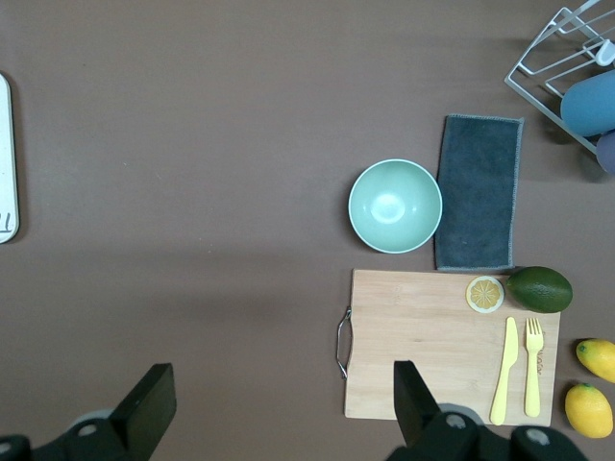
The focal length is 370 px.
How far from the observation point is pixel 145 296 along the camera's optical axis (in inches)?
22.88

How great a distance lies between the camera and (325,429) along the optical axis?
592mm

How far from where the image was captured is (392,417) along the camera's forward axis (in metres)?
0.58

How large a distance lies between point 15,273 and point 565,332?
876 mm

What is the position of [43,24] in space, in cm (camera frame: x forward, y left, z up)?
(56.0, 40.3, 31.5)

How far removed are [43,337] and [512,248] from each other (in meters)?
0.75

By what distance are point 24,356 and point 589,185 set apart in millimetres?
932

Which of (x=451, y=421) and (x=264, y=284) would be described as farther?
(x=264, y=284)

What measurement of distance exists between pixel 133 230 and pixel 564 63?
2.346ft

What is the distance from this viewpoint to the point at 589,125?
0.49m

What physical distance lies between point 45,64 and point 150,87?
0.16 metres

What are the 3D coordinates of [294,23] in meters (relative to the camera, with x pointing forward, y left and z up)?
(0.562, 0.023, 0.318)

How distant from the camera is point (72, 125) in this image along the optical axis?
22.35 inches

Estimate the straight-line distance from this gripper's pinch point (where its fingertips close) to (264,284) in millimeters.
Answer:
423

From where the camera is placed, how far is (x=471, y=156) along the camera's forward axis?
57.0 cm

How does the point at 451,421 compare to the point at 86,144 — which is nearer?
the point at 451,421

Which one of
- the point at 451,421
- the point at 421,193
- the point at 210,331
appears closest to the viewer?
the point at 451,421

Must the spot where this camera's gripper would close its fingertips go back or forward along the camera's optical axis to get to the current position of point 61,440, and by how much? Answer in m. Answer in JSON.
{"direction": "back", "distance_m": 0.064}

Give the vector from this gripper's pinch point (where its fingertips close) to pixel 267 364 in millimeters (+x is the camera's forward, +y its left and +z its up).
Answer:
(424, 56, -150)

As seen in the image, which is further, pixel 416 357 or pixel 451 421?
pixel 416 357

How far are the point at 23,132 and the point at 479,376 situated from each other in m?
0.81

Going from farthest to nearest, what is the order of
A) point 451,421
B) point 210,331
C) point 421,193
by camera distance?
point 210,331 > point 421,193 > point 451,421

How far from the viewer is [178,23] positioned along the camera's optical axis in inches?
22.09

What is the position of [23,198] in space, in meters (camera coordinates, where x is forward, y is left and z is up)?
(0.573, 0.445, 0.052)

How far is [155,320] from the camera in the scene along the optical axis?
58.3cm

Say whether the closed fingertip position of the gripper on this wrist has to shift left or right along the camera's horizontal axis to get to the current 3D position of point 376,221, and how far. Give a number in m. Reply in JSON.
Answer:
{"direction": "right", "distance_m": 0.112}

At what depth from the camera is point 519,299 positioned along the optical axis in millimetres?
534
